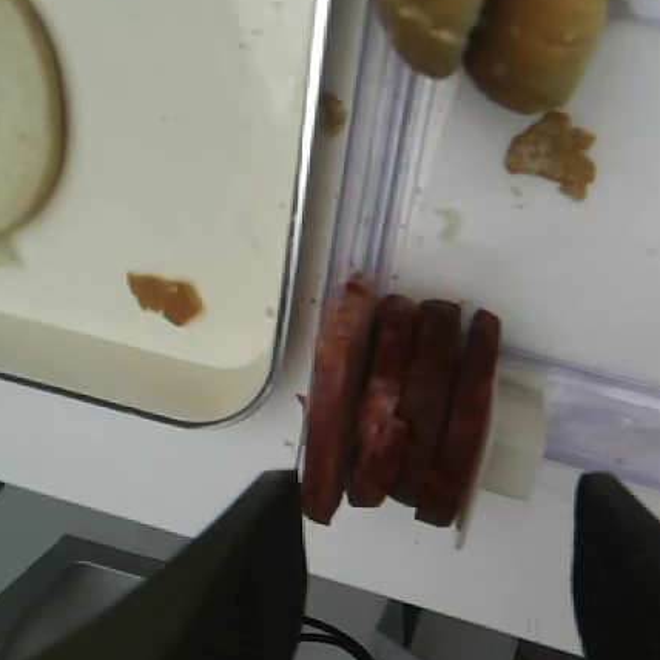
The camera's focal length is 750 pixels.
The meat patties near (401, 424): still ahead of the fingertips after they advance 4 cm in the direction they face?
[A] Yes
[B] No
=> [A]
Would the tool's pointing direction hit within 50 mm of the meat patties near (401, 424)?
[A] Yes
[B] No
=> [A]
